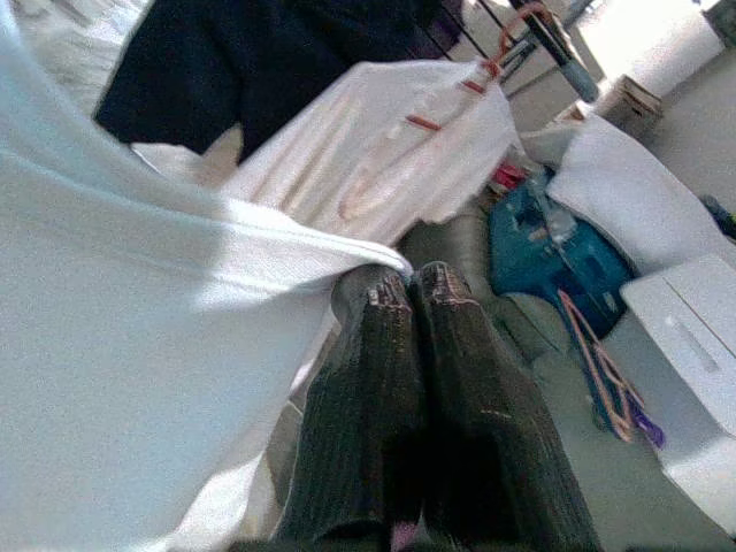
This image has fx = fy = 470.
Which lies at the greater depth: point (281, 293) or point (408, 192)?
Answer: point (408, 192)
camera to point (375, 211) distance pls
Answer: 28.3 inches
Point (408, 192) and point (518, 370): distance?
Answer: 26.6 inches
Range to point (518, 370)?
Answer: 2.7 inches
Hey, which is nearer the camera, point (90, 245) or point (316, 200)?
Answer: point (90, 245)
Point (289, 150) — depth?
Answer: 21.6 inches
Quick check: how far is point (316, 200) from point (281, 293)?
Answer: 21.1 inches
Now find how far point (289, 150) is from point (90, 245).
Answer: 18.7 inches
